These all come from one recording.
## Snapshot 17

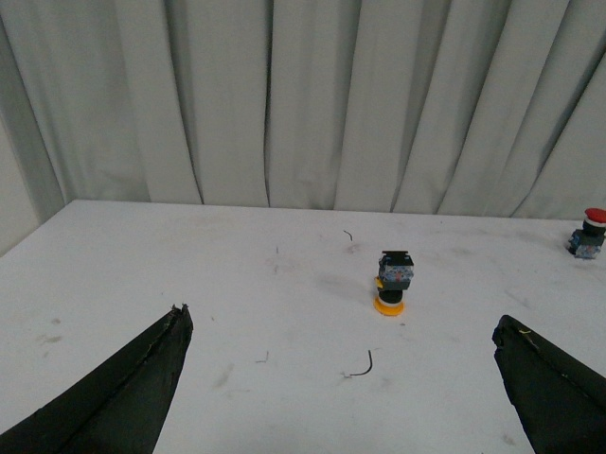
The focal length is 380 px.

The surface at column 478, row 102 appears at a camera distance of 0.57 meters.
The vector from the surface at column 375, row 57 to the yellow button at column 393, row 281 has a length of 0.32 meters.
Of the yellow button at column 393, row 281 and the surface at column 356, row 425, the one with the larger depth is the yellow button at column 393, row 281.
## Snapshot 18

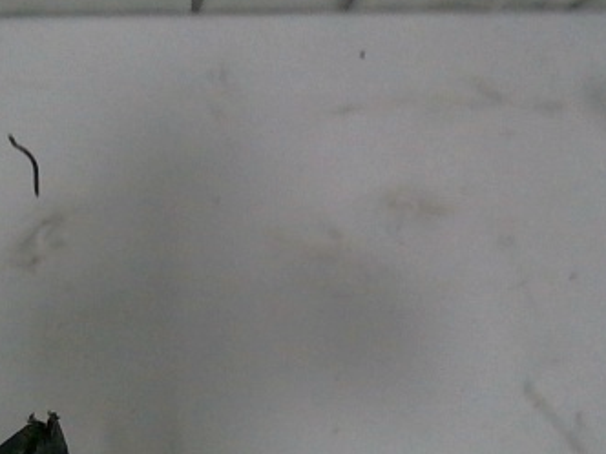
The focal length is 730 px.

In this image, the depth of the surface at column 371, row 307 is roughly 0.33 meters.
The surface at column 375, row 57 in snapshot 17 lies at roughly 0.53 meters from the camera.
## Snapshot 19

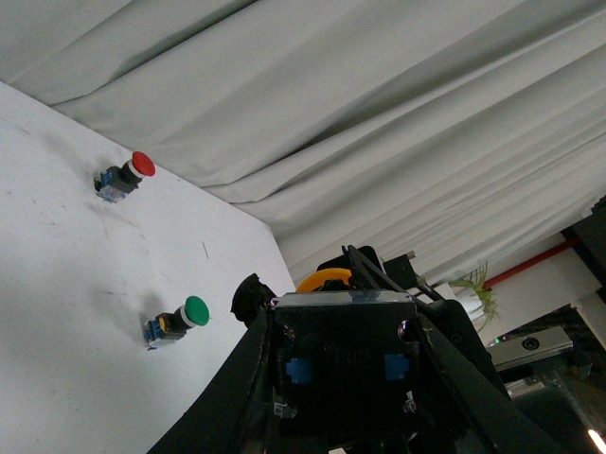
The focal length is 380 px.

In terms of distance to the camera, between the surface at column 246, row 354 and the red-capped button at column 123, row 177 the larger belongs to the red-capped button at column 123, row 177.
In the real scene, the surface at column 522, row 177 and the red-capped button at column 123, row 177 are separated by 1.25 meters, point to point.
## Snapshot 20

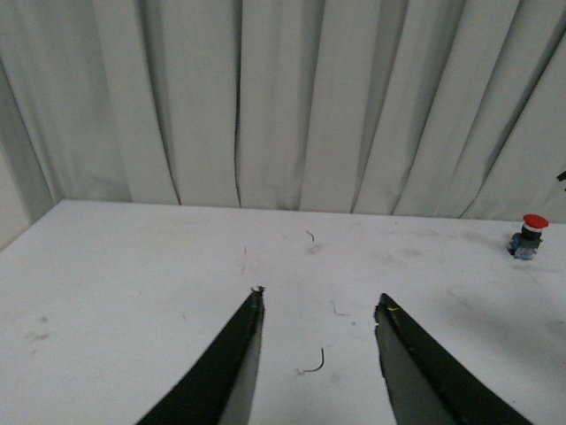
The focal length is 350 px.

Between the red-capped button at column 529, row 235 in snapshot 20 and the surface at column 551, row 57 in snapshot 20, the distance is 0.28 meters.
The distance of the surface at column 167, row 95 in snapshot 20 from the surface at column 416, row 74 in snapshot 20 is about 0.40 meters.
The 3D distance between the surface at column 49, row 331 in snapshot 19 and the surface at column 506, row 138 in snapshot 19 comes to 1.01 meters.
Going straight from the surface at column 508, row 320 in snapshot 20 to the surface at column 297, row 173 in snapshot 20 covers 0.41 meters.
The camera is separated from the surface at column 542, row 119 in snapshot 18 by 0.40 meters.
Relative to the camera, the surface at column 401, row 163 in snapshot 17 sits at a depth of 0.64 meters.
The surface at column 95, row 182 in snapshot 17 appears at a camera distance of 0.67 meters.
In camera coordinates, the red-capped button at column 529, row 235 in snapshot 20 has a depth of 0.60 meters.
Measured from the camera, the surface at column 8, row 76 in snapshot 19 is 0.44 meters away.
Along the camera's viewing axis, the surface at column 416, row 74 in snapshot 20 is 0.55 meters out.
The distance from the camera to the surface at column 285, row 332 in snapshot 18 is 0.31 meters.
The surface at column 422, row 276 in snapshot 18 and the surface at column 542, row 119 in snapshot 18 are 0.13 meters apart.
